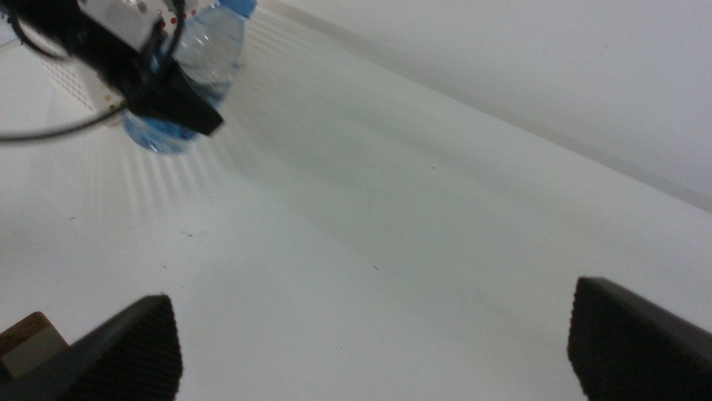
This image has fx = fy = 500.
Query: How far does the camera sit from the surface at (254, 143)? Tell me briefly.
Result: About 637 mm.
Query: What's the distance from my viewpoint to the surface at (438, 265)? Tell me briefly.
Result: The depth is 510 mm.
Query: Estimate how far from the lens the surface at (214, 142) is. Tell me briefly.
Result: 635 mm from the camera.
Query: How far off is the surface at (65, 125) from whoever took this picture? Tell me briefly.
Result: The depth is 650 mm.
Query: Which has the lower depth value, the surface at (413, 375) or the surface at (531, 228)? Tell me briefly.
Result: The surface at (413, 375) is nearer.
